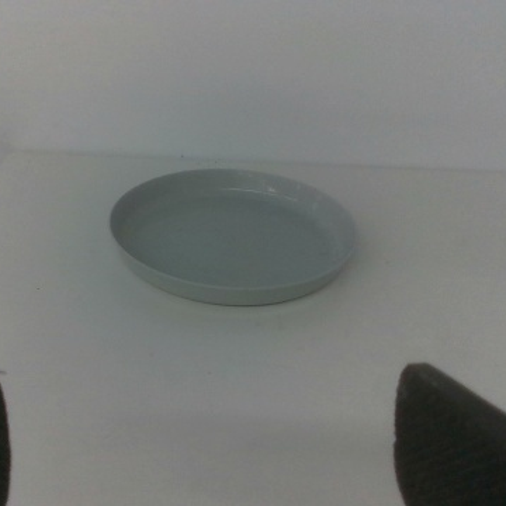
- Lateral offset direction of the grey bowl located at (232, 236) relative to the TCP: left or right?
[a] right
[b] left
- a
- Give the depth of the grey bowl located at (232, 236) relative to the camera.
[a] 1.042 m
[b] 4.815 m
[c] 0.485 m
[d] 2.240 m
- c
